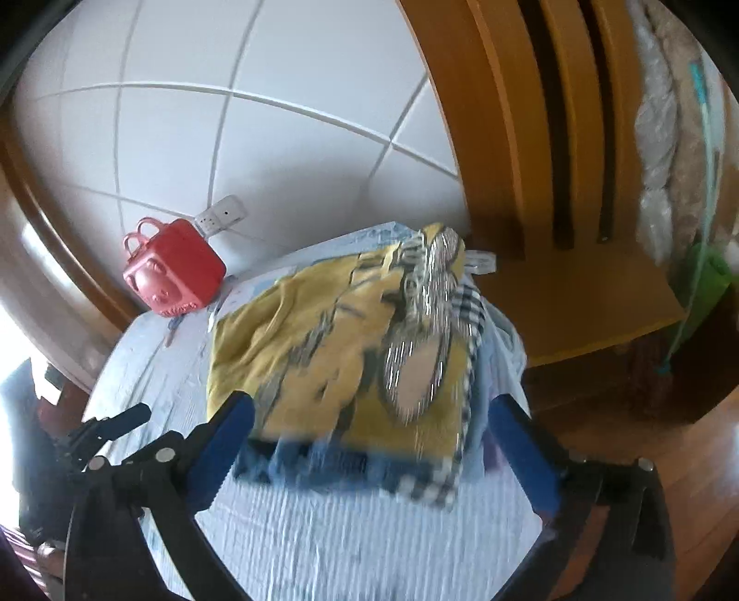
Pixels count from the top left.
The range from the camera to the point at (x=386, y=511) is 0.258 meters.
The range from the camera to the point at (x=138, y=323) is 0.934 meters.
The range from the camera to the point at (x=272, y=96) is 0.500 meters.
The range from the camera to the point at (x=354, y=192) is 0.703 meters.
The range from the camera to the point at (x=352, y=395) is 0.166 meters.
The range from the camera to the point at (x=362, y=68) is 0.451 meters.
